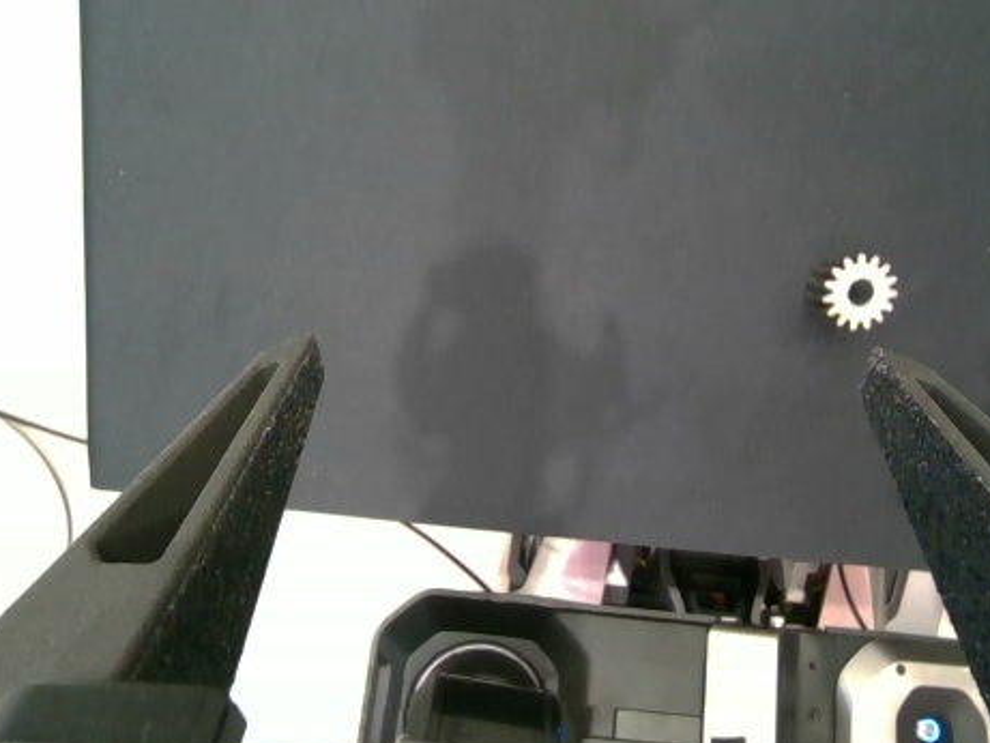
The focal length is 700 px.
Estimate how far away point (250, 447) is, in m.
0.094
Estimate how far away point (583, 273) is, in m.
0.402
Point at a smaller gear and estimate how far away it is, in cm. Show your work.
Pixel: (851, 288)
Edge pixels: (829, 262), (884, 317)
Span in the image = √((884 − 829)² + (317 − 262)²) = 78 px
True span ≈ 4.5 cm
Depth = focal length × true span / span in the image = 700 × 4.5 / 78 = 40.4 cm
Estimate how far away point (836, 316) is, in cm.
39.2
